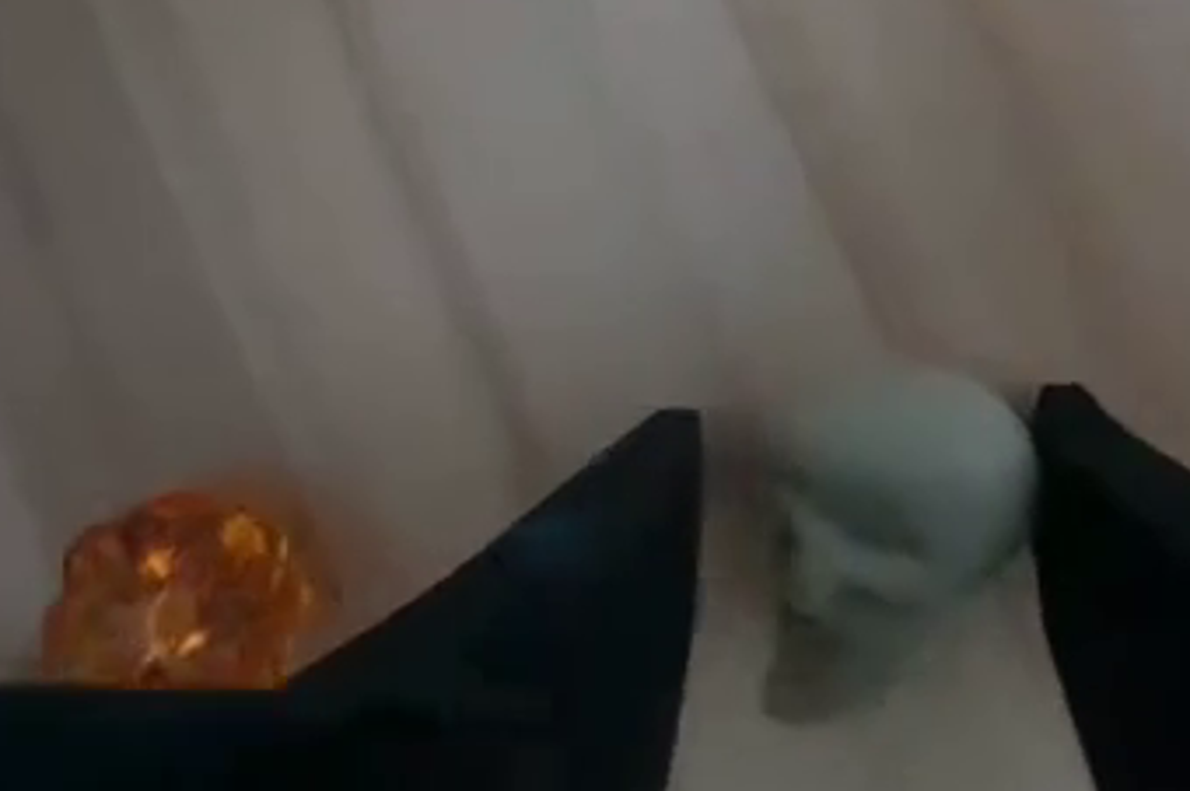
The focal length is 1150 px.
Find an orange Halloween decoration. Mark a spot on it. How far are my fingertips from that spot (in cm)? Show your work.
Where the fingertips would meet: pixel (857, 457), depth ≈ 10.9 cm
Orange Halloween decoration: pixel (187, 600), depth ≈ 10.3 cm
Forward = object depth − fingertip depth = 10.3 − 10.9 = -0.6 cm
Right of the fingertips ≈ -6.1 cm
Down from the fingertips ≈ 1.2 cm
Distance = √(forward² + right² + down²) = √((-0.6)² + (-6.1)² + 1.2²) = 6.2 cm
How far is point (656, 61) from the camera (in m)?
0.108
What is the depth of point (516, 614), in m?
0.067
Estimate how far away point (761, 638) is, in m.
0.109
